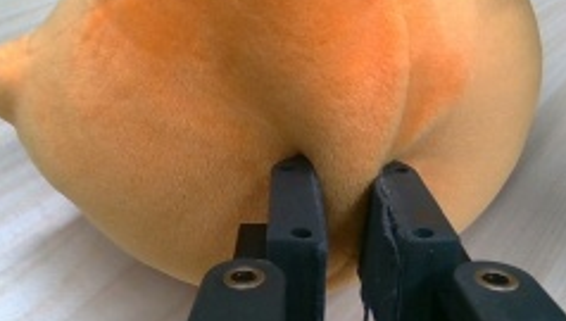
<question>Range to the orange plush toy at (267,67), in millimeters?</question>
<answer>approximately 93 millimeters</answer>
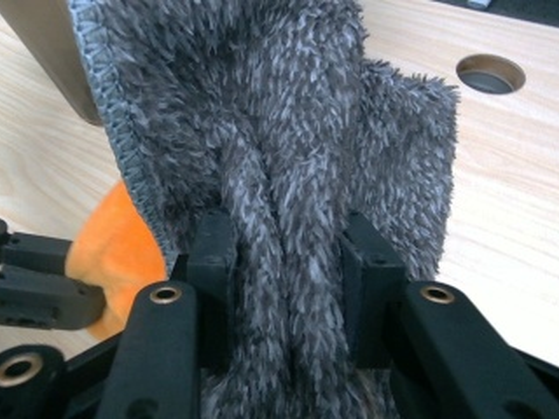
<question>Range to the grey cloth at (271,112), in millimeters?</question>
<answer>approximately 95 millimeters</answer>
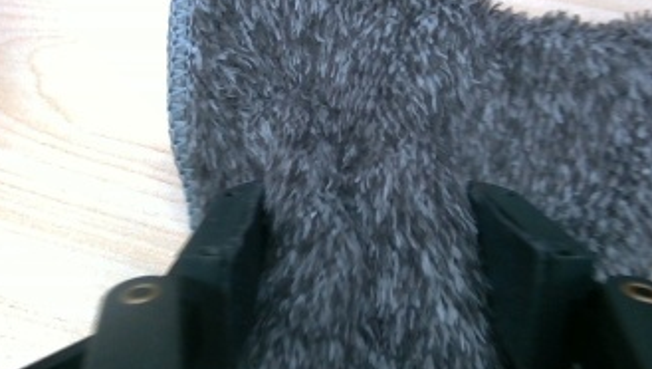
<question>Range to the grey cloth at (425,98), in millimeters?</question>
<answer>approximately 102 millimeters</answer>
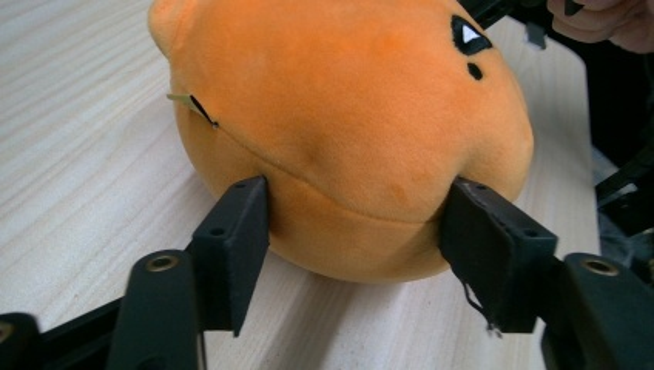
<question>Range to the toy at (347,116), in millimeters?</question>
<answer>approximately 97 millimeters</answer>
